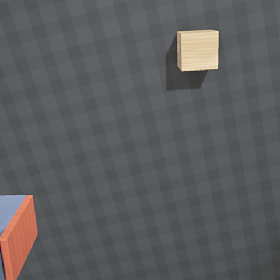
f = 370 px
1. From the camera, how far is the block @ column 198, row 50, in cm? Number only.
32.4
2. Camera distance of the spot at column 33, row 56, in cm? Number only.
35.5
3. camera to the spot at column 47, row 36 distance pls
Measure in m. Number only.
0.349
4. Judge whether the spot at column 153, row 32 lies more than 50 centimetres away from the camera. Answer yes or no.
no
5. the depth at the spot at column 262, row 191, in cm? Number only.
40.7
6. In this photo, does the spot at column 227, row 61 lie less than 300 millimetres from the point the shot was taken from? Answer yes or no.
no
